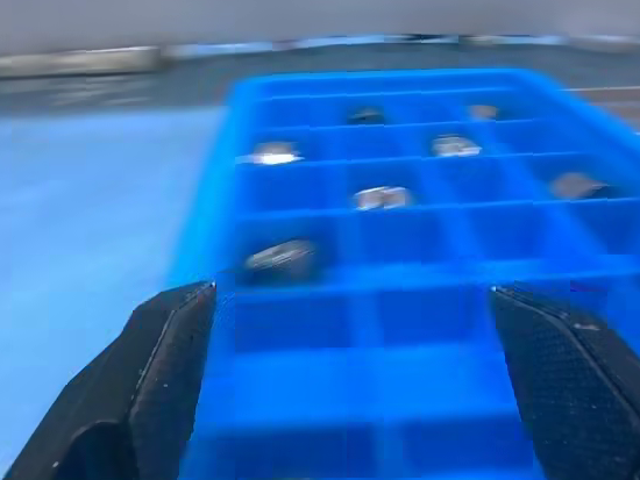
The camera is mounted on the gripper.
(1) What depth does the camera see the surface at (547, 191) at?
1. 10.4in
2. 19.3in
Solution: 1. 10.4in
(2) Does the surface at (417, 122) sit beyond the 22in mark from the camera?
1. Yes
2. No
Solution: 2. No
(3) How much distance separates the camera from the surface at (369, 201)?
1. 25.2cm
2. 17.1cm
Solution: 1. 25.2cm
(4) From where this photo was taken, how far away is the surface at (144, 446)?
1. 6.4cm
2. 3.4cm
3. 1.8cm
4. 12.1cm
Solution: 1. 6.4cm
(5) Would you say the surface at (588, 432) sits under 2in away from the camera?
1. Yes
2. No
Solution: 2. No
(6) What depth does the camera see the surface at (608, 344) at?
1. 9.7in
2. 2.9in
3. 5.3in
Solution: 2. 2.9in
